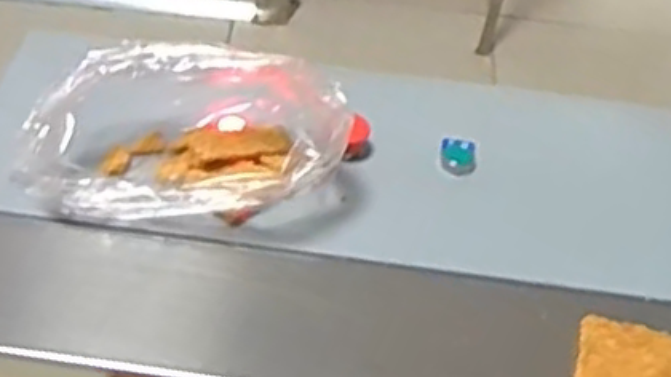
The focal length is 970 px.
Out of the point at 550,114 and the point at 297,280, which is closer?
the point at 297,280

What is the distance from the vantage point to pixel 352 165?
846 millimetres

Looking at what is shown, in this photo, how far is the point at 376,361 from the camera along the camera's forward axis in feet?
2.294

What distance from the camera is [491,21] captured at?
2256 millimetres

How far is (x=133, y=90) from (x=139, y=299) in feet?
0.729

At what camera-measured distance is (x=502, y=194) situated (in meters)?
0.860

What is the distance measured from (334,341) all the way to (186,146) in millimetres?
230

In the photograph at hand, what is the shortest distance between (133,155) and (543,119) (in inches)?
15.07

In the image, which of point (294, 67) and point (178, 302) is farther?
point (294, 67)

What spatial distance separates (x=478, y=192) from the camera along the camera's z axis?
857 millimetres

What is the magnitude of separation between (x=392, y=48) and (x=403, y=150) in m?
1.492

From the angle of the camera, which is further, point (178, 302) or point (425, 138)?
point (425, 138)

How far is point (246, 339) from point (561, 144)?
0.373 m

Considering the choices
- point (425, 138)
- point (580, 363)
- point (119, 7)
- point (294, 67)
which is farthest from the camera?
point (119, 7)

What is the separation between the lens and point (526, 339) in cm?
69.1

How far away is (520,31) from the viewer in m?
2.383

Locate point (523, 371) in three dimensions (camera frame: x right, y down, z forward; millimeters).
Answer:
(130, 127, 682)

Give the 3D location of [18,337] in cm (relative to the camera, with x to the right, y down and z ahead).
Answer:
(-23.8, 11.2, 71.2)

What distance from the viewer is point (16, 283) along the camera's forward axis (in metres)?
0.724

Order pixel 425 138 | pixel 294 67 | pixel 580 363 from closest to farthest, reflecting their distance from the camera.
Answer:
pixel 580 363
pixel 294 67
pixel 425 138

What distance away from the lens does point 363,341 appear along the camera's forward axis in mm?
704

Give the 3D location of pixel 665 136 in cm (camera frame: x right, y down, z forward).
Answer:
(30.9, -4.8, 94.2)

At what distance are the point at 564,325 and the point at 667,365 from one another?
0.234 ft
